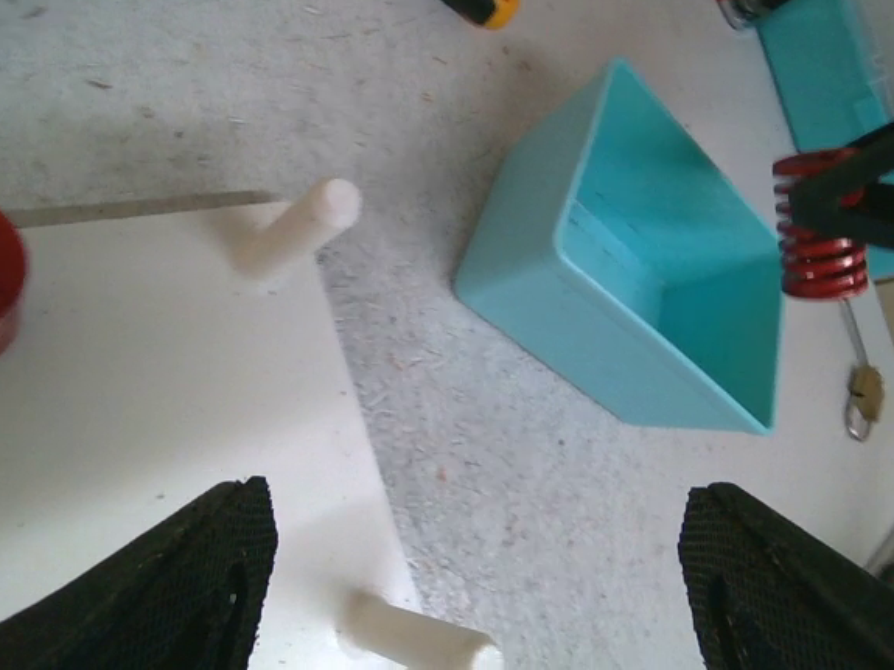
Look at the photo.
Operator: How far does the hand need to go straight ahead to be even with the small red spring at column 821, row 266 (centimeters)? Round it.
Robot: 12 cm
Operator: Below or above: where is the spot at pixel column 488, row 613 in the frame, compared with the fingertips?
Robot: below
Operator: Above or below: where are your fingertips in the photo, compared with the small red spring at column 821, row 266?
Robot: below
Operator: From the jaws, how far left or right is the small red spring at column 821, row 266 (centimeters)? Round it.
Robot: right 12 cm
